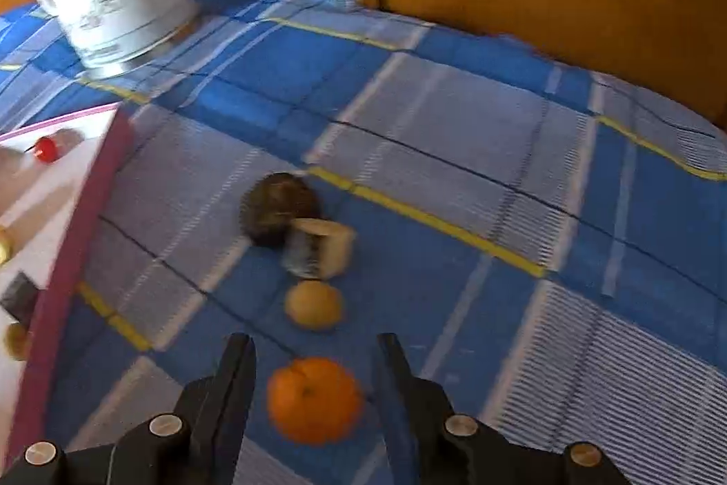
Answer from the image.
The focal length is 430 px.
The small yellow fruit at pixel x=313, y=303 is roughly 1.2 in across.
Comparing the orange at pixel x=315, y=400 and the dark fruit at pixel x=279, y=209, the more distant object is the dark fruit.
